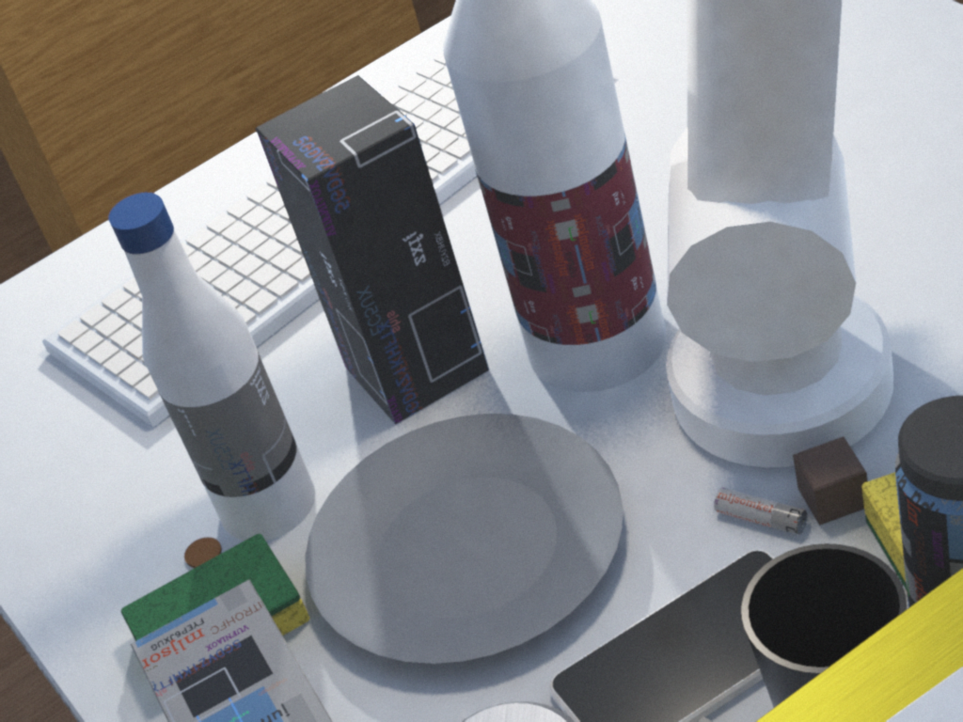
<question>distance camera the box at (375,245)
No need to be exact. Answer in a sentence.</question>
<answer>By my estimate, the box at (375,245) is 41 in from the camera.</answer>
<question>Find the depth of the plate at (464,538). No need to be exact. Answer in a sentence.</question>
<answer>The plate at (464,538) is at a depth of 41 in.</answer>
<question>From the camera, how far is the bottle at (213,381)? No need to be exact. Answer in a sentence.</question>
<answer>The bottle at (213,381) is at a depth of 39 in.</answer>
